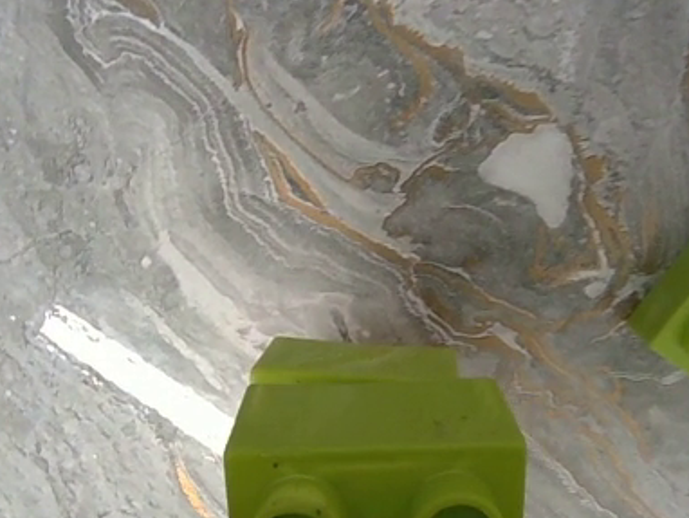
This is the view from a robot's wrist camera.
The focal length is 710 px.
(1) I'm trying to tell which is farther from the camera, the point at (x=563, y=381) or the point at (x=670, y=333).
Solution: The farther one is the point at (x=563, y=381).
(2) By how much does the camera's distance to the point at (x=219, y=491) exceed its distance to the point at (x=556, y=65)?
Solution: Around 0.024 meters, I think.
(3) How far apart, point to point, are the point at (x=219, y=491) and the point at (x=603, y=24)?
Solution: Estimated: 0.137 meters.
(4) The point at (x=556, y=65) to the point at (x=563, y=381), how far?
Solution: About 0.069 meters.
